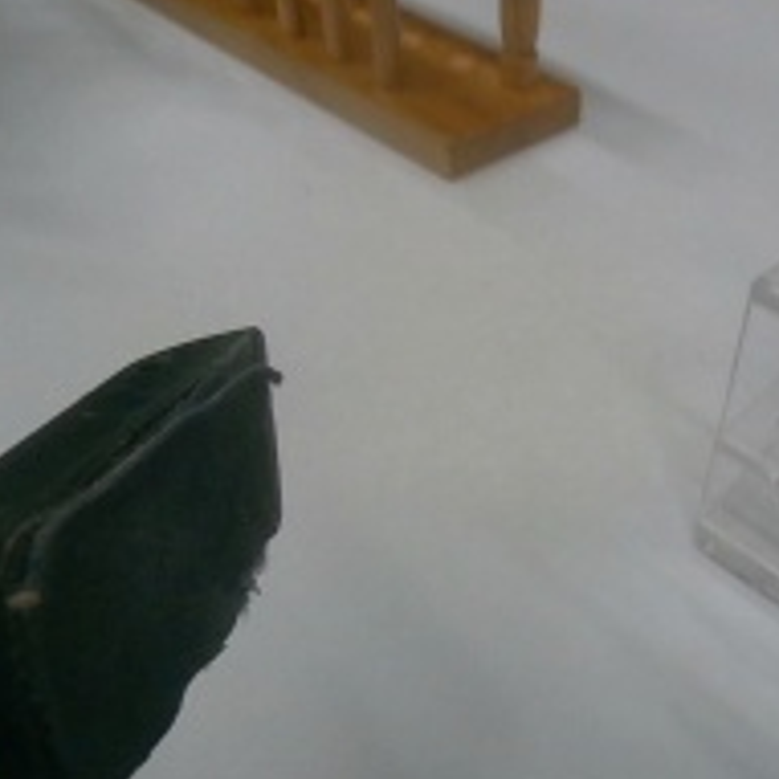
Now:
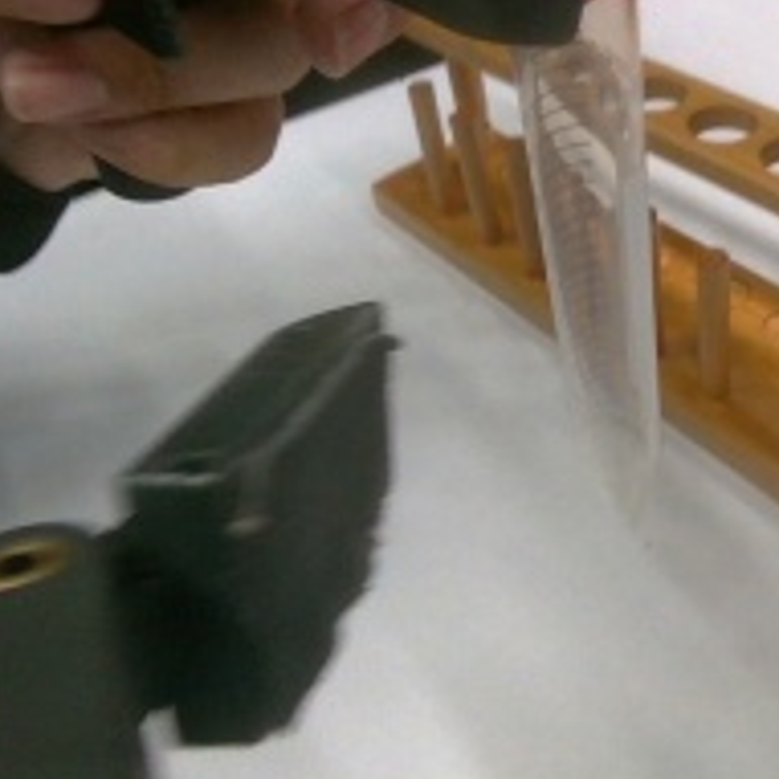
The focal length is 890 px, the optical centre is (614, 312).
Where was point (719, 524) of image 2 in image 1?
[378, 184]
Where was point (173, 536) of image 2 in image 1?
on the gripper
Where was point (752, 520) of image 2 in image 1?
[409, 184]
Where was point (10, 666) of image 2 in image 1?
on the gripper
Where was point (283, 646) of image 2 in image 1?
on the gripper
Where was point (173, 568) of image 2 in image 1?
on the gripper
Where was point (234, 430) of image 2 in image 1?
on the gripper
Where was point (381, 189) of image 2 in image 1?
out of view
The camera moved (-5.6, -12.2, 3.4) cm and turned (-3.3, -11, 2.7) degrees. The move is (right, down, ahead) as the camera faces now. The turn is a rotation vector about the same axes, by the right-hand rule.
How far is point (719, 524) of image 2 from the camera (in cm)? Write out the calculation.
Same point in image 1: (378, 184)
Lens distortion: small
Corrected for the turn = (378, 184) rotated by (3.3, 11, -2.7) degrees = (546, 143)
Disparity in y = 143 - 524 = -381 px
Pixels from centre = 143 - 312 = -169 px
Depth = (focal length · move down - pixels from centre · move ahead) / disparity = (890 · (-12.2) - (-169) · 3.4) / (-381) = (-10858 - (-574.6)) / (-381) = -10283.4 / (-381) = 27.0 cm
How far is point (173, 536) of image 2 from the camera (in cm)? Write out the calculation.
Same point in image 1: it moves with the camera, so can't triangulate
Depth by eye ≈ 6.5 cm
